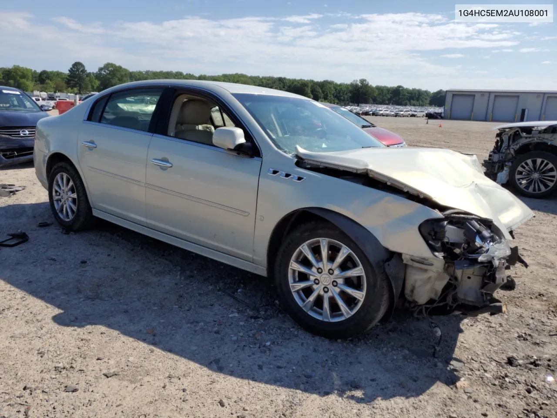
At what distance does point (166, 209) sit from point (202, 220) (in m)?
0.46

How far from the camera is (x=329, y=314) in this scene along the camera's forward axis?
3.31 metres

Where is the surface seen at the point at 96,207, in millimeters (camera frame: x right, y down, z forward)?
(-1998, -21, 5027)

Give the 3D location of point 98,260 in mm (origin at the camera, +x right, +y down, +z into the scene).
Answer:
(-1822, 521, 4629)

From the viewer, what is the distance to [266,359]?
3098 mm

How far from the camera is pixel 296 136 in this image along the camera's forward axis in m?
4.00

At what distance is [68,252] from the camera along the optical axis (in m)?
4.79

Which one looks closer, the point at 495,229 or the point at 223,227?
the point at 495,229

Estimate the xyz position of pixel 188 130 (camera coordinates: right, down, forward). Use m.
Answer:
(-0.83, -0.72, 4.22)

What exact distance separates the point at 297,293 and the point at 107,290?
172 cm

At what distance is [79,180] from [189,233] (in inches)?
73.4

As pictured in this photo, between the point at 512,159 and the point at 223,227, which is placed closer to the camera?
the point at 223,227

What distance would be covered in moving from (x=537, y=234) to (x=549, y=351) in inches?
128

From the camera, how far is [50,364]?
2924mm

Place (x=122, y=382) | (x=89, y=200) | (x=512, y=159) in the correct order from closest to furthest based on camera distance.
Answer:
(x=122, y=382) < (x=89, y=200) < (x=512, y=159)

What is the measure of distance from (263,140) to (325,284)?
1.24 meters

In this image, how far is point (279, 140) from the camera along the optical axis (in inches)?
148

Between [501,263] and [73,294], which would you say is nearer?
[501,263]

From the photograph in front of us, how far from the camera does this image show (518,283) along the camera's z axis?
4473mm

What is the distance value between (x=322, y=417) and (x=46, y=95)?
270 feet

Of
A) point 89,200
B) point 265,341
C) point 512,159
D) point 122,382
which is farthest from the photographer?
point 512,159

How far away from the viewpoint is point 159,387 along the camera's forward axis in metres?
2.76

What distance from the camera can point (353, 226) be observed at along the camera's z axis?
313cm
